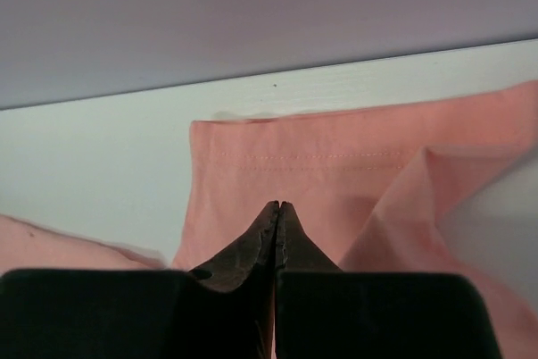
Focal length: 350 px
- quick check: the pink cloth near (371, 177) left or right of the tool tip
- right
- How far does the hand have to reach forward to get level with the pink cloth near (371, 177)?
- about 0.017 m
